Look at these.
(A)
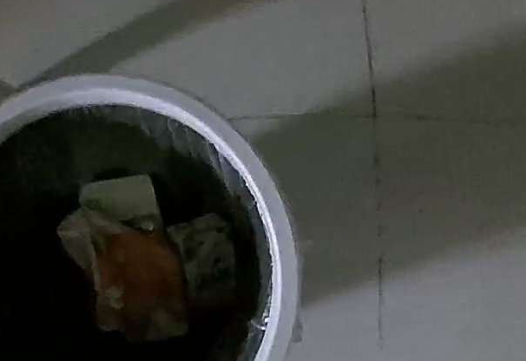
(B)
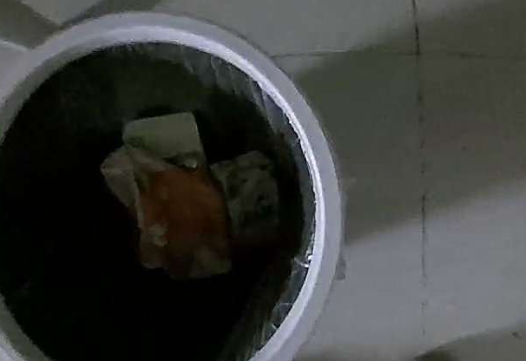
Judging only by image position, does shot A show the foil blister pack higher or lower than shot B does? lower
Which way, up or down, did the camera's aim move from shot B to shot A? up
